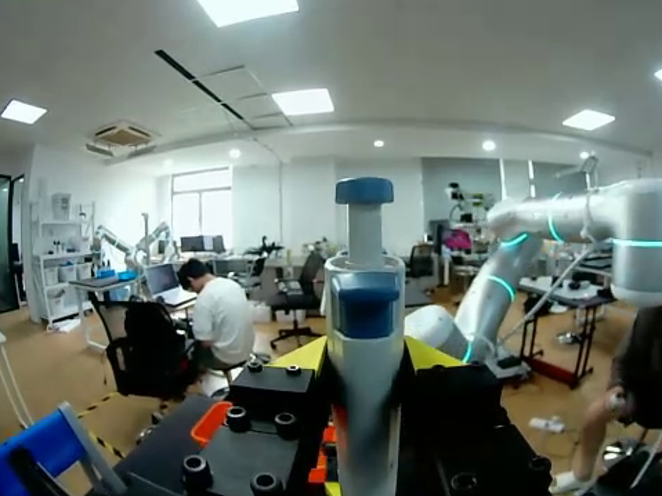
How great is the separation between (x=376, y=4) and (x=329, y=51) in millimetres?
674

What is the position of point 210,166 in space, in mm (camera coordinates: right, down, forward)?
(-2372, -1537, 5227)

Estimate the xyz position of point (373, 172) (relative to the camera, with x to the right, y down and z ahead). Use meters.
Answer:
(0.773, -1.389, 5.206)

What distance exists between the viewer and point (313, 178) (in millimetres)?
5166

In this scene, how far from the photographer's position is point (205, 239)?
5.537m

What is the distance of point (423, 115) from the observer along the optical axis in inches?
131.04

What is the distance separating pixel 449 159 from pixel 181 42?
492.0 centimetres

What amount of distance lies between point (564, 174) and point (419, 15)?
494.9 centimetres

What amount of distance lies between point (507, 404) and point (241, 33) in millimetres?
3245

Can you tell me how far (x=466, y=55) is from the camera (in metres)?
1.867

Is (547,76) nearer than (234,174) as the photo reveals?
Yes

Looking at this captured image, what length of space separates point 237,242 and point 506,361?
4746mm

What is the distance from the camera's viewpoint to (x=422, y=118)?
343.5 centimetres

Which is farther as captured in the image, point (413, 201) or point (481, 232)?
point (413, 201)

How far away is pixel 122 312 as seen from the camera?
1.177m

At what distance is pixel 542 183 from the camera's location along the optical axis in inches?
188.82

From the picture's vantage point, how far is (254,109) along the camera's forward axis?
10.220ft

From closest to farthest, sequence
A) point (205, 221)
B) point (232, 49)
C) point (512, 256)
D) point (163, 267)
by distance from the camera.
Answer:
point (512, 256) < point (232, 49) < point (163, 267) < point (205, 221)

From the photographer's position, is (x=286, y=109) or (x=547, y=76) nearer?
(x=547, y=76)

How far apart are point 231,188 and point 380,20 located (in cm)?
442.3

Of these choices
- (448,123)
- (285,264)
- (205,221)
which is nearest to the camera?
(448,123)

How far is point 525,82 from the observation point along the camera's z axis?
208.3 cm

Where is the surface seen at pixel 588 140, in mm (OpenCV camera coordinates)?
(4109, -1703, 3132)
